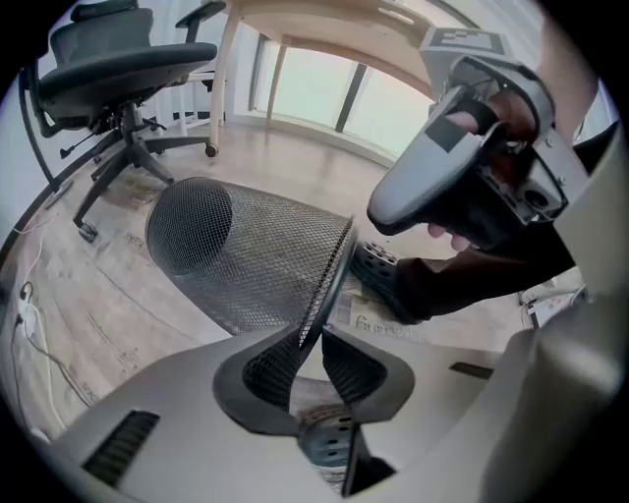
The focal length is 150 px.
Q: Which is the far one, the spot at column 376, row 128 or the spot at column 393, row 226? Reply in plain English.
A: The spot at column 376, row 128 lies farther out.
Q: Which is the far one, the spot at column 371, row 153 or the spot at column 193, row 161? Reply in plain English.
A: The spot at column 371, row 153 lies farther out.
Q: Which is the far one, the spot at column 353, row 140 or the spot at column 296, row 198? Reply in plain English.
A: The spot at column 353, row 140 lies farther out.
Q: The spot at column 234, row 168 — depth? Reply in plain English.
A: It's roughly 21.5 in from the lens.
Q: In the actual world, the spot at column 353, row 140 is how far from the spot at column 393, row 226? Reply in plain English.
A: Approximately 53.4 in.
